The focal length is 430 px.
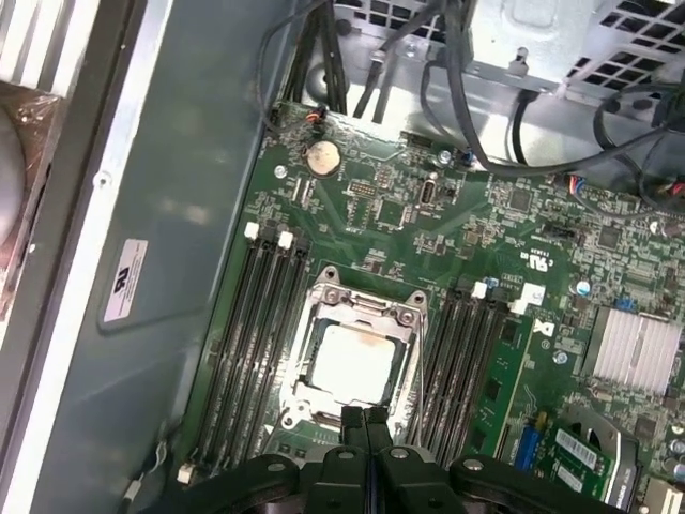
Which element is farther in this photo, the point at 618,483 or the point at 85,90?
the point at 618,483

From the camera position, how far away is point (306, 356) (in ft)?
0.844

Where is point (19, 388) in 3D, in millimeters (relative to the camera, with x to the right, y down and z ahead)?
(-85, 33, 111)

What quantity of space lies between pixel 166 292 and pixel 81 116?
9.5 cm

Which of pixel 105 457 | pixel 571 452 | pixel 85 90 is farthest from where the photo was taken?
pixel 571 452

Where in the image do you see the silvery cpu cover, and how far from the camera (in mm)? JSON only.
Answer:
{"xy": [363, 308], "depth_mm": 253}

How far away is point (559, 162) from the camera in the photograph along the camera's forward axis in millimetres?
271

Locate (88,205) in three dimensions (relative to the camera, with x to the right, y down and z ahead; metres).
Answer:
(-0.067, -0.015, 0.112)

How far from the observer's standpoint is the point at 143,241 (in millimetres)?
156

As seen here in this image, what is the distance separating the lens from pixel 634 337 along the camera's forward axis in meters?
0.245

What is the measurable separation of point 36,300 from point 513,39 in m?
0.197

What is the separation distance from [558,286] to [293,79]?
211 millimetres

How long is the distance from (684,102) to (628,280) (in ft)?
0.346

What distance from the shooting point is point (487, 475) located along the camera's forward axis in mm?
103

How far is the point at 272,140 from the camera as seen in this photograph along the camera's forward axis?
26.2cm

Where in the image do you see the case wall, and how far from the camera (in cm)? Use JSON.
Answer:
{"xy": [162, 214], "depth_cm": 16.5}

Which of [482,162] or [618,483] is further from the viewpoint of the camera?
[482,162]

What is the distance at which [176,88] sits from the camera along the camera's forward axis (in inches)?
5.66

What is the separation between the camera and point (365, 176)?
260 millimetres
